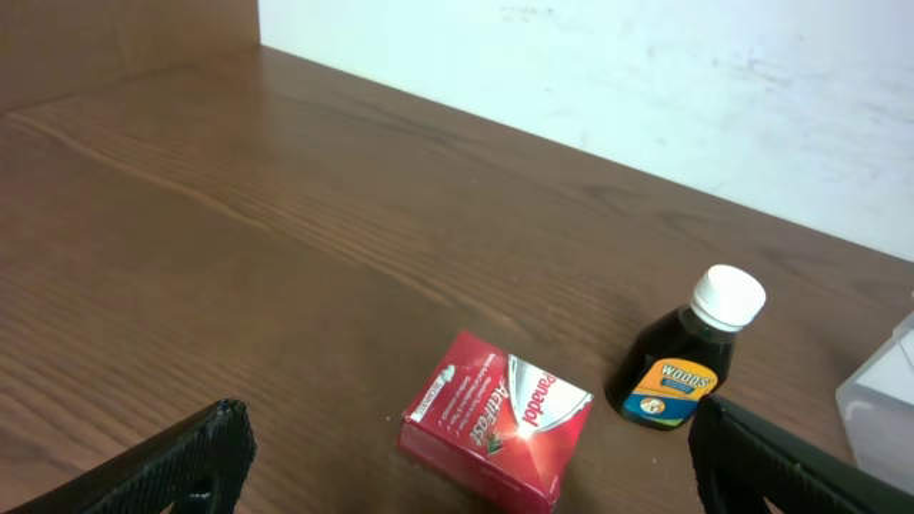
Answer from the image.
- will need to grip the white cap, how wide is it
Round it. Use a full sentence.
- The physical width of the white cap comes out to 0.03 meters.
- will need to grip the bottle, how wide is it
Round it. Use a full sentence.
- The physical width of the bottle comes out to 0.05 meters.
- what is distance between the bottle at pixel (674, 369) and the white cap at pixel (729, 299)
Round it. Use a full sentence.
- The bottle at pixel (674, 369) and the white cap at pixel (729, 299) sit about 0.05 meters from each other.
